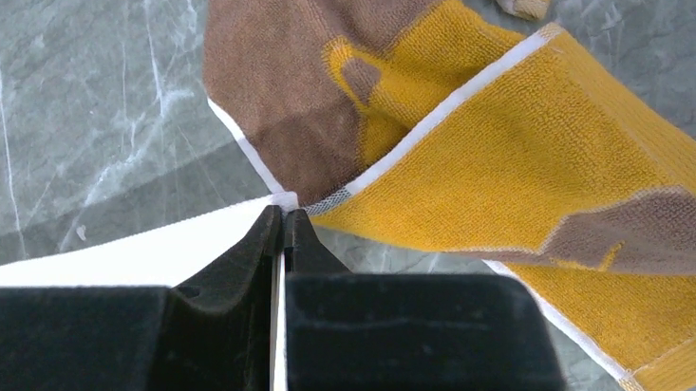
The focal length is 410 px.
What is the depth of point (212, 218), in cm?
23.3
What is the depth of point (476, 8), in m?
0.189
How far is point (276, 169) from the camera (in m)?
0.219
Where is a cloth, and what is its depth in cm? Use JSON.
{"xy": [456, 139], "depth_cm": 16.6}
